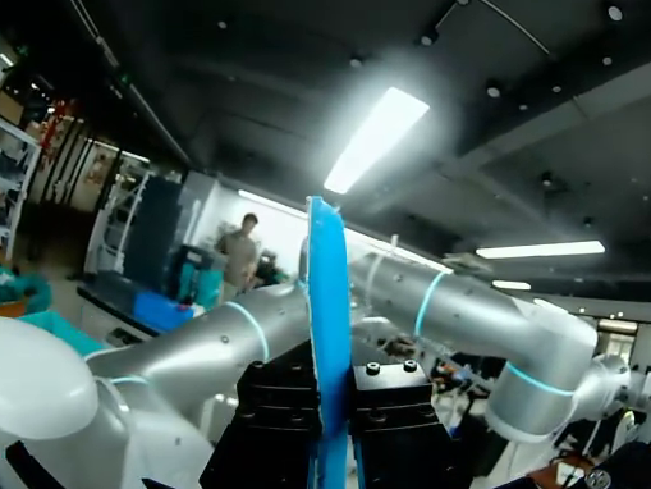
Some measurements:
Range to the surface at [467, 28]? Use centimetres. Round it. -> About 126 centimetres
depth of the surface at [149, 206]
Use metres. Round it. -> About 1.50 metres
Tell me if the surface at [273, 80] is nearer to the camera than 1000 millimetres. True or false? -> False
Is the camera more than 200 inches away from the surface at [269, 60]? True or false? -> False
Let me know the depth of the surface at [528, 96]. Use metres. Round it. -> About 1.41 metres
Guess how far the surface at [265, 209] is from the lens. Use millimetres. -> About 5163 millimetres
